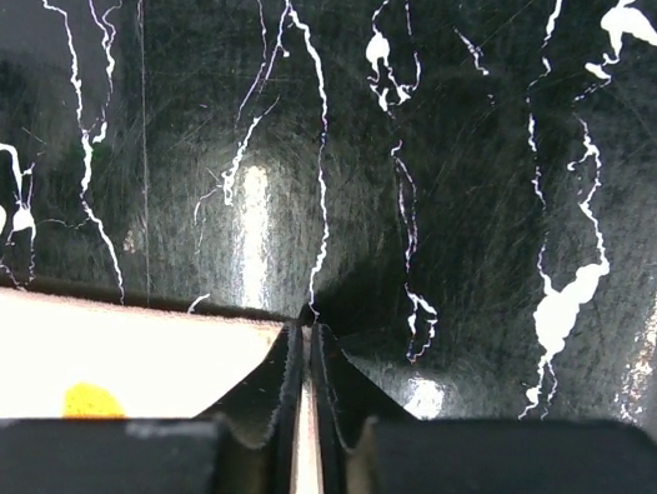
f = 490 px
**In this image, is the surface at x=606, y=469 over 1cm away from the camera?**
Yes

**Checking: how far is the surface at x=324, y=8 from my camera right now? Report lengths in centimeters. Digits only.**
12.9

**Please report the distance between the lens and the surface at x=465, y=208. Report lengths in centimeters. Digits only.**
13.3

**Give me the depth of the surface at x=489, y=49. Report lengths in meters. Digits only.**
0.123

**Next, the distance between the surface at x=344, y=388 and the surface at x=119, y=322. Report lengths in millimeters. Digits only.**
103

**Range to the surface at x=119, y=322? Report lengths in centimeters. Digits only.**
16.4

